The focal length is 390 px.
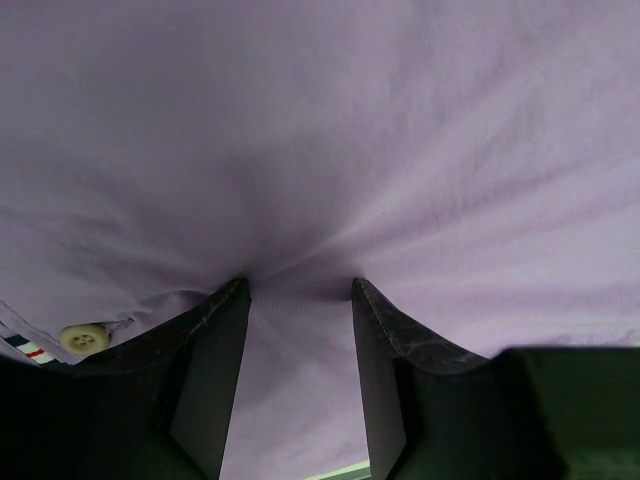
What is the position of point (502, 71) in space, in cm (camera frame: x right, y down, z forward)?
(5.5, -5.0, 11.2)

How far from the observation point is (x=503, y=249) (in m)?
0.158

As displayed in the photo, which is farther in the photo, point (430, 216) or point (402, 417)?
point (430, 216)

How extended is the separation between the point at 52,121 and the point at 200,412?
0.088 metres

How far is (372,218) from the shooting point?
0.144m

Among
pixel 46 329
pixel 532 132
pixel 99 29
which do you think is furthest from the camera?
pixel 46 329

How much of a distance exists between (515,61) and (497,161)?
0.032m

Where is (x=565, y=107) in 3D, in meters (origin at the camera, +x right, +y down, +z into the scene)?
(0.080, -0.043, 0.122)

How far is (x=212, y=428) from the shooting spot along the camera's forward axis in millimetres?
102

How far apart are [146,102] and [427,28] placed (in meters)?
0.078

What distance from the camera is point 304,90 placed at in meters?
0.110

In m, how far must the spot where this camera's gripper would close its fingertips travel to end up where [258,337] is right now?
0.041

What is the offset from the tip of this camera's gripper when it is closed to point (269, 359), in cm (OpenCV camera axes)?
(-1.5, 3.9, 3.8)

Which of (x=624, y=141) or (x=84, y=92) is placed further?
(x=624, y=141)

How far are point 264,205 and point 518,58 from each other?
3.46 inches

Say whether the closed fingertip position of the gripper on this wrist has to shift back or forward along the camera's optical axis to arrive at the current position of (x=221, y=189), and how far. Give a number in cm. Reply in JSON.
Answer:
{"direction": "back", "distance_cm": 2.2}

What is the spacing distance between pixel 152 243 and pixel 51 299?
4.9 centimetres

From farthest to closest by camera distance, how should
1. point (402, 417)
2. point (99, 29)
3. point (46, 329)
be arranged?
point (46, 329), point (99, 29), point (402, 417)

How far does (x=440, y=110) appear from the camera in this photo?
4.63 inches

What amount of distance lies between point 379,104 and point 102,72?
7.6 cm

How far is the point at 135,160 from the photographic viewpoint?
0.118 m

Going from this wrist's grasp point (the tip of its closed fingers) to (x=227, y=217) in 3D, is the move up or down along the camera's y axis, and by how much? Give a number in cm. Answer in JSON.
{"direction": "up", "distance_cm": 2.6}

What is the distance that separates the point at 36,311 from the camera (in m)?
0.151

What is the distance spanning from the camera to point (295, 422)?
0.230 meters

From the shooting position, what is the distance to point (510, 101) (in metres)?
0.119

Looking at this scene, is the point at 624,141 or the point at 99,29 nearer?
the point at 99,29

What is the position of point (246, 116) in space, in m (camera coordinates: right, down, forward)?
(-0.019, -0.037, 0.113)
